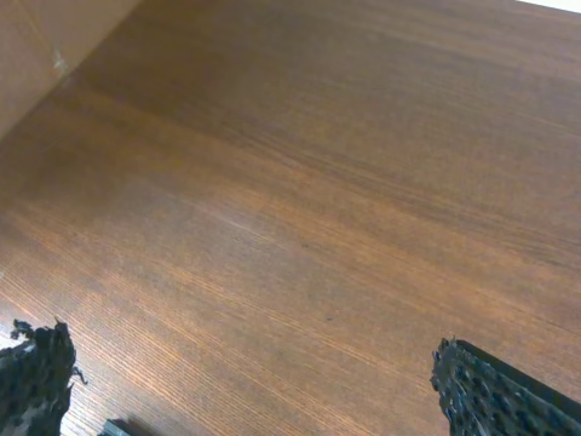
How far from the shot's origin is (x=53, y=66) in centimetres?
54.2

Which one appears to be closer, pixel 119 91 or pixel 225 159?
pixel 225 159

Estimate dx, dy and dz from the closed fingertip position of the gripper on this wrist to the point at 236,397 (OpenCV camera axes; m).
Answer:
(-0.041, 0.130, 0.258)

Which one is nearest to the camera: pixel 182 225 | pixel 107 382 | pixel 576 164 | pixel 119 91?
pixel 107 382

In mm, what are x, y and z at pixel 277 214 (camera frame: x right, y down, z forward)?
(-15, -3, 445)

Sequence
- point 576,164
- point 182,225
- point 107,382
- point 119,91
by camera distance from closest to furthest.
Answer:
point 107,382
point 182,225
point 576,164
point 119,91

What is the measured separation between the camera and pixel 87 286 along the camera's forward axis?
40.4 cm

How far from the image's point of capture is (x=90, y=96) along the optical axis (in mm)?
540

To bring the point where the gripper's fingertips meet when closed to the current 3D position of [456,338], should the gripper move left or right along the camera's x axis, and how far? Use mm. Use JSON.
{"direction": "right", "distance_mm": 163}

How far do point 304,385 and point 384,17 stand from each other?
0.539 meters

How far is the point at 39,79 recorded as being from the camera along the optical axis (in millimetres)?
528

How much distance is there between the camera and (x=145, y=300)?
0.397 m

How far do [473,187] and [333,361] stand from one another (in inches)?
10.03

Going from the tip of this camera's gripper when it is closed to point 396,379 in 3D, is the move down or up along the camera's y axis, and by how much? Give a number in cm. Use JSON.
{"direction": "down", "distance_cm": 11.2}

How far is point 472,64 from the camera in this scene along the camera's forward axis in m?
0.557

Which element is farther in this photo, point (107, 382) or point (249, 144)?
point (249, 144)

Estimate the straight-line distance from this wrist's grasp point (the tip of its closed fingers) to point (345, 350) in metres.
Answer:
0.299

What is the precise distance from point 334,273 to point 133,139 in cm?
31.0

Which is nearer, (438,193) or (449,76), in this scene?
(438,193)

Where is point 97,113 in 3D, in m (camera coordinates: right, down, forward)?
(-0.267, -0.145, 0.524)

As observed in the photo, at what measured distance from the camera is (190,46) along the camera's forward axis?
23.11 inches

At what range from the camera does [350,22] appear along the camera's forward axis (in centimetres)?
60.5

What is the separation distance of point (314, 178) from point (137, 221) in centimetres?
21.2

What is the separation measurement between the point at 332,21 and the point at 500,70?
250mm

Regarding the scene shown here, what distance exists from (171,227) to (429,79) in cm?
39.3

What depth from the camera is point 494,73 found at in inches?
21.60

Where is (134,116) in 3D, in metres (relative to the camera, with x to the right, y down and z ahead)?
(-0.212, -0.137, 0.519)
